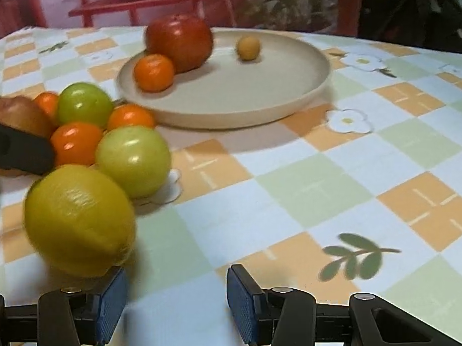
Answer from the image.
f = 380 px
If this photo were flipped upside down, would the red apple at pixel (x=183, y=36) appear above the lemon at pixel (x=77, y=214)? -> no
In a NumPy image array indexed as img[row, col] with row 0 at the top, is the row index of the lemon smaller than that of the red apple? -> no
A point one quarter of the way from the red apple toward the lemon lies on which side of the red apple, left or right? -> left
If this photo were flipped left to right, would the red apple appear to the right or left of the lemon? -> left
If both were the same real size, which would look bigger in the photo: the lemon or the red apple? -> the lemon
